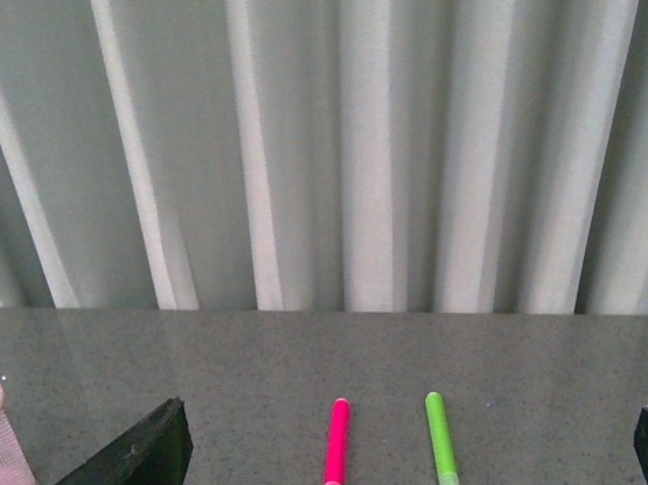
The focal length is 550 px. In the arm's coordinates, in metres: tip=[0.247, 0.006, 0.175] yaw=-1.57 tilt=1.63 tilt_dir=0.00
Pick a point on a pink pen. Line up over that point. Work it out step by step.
Pink pen: at (335, 466)
Spot straight below the gripper: below the picture
Error right in the picture: about -0.033 m
Error up in the picture: about 0.240 m
Picture right, in the arm's axes = (cos(yaw), sin(yaw)) = (cos(-1.57), sin(-1.57)) = (0.001, -1.000)
Picture up, in the arm's axes = (-sin(yaw), cos(yaw)) = (1.000, 0.001)
Move = error right * picture right + error up * picture up = -0.033 * (0.001, -1.000) + 0.240 * (1.000, 0.001) = (0.240, 0.033) m
Target = tip + move = (0.247, 0.006) + (0.240, 0.033) = (0.487, 0.039) m
Distance to move = sqrt(0.240^2 + 0.033^2) = 0.242 m
Lined up before moving (within 0.02 m)? 0.242 >= 0.02, so no
